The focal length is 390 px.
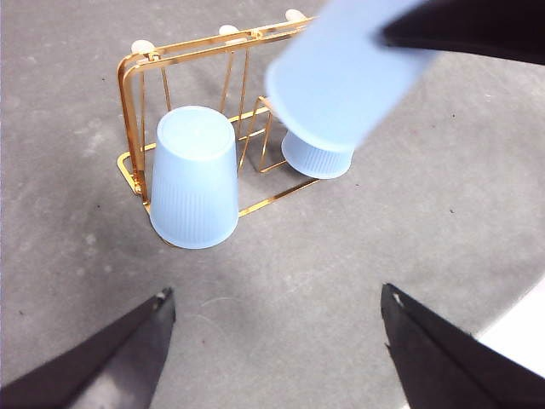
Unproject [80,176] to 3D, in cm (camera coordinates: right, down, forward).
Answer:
(-21.1, -3.0, 41.2)

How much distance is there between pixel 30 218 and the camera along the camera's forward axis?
37.8cm

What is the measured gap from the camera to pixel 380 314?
0.406 m

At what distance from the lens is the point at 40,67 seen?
1.562ft

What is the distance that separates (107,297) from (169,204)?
11.6 centimetres

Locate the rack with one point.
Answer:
(137, 102)

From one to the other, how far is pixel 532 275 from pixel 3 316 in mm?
566

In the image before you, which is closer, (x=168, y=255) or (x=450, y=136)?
(x=168, y=255)

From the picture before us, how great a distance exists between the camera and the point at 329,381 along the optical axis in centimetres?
36.0

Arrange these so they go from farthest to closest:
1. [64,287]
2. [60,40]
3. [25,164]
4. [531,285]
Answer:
1. [60,40]
2. [531,285]
3. [25,164]
4. [64,287]

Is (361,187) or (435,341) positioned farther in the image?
(361,187)

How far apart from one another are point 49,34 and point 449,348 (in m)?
0.598

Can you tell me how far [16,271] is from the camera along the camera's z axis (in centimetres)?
35.0

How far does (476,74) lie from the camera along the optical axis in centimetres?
68.3

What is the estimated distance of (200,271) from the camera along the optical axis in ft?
1.273

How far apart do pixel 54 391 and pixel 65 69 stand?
51.1 centimetres

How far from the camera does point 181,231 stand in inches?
13.18

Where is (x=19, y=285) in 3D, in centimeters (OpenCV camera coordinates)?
(-23.1, 7.1, 34.5)
